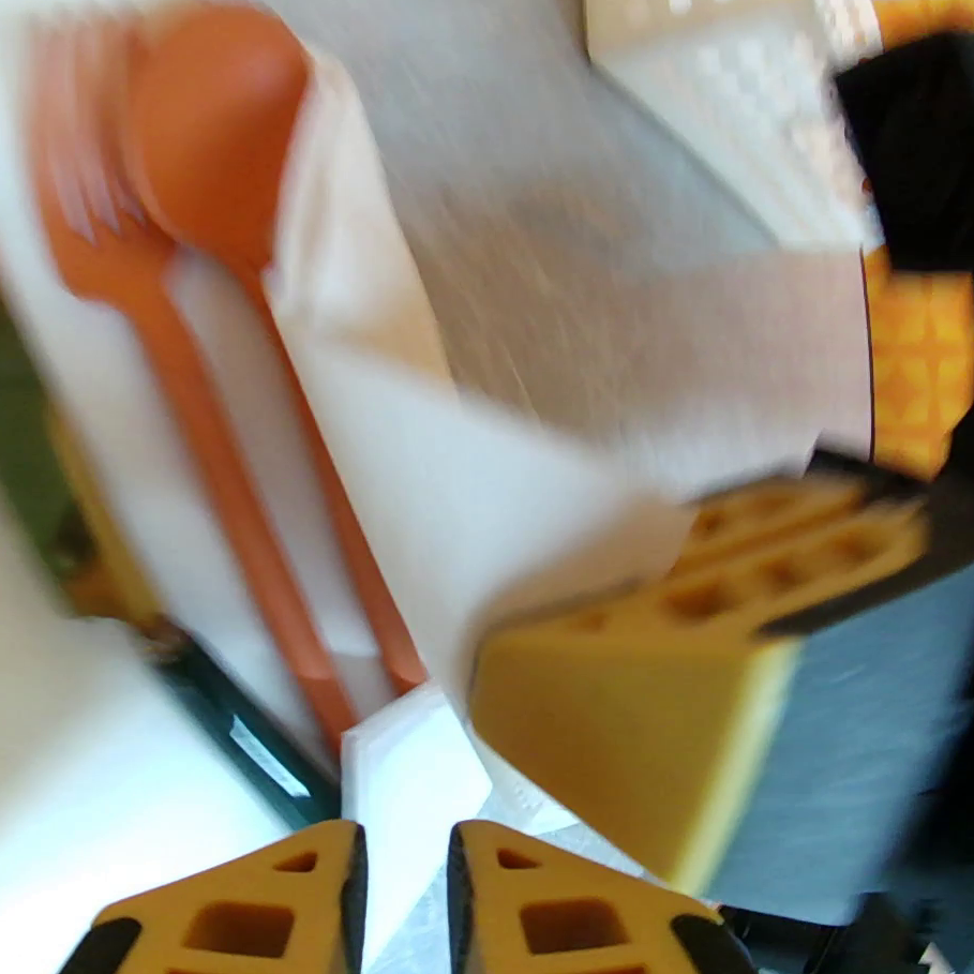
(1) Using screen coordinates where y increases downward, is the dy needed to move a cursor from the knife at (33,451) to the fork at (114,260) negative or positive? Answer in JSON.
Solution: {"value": "negative"}
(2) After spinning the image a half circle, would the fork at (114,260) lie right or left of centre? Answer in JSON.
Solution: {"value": "right"}
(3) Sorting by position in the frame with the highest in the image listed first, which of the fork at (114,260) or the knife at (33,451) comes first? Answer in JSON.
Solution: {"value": "the fork"}
